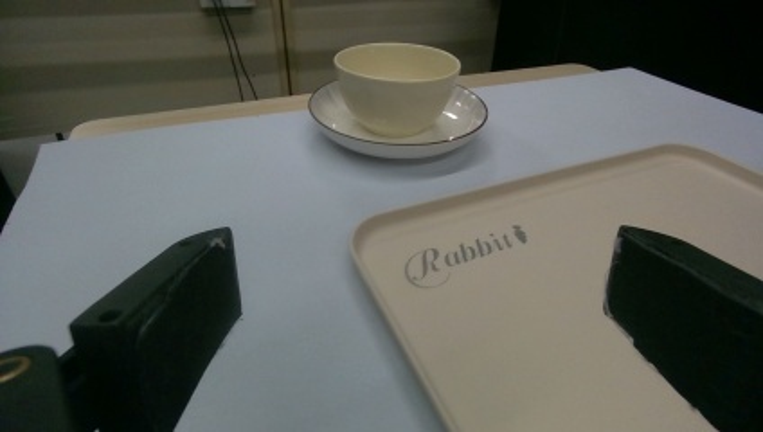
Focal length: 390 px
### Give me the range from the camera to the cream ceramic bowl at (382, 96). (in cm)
34.0 centimeters

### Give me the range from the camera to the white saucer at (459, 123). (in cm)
41.1 centimeters

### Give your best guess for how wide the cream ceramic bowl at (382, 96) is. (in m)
0.102 meters

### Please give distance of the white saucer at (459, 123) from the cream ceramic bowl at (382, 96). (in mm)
108 millimeters

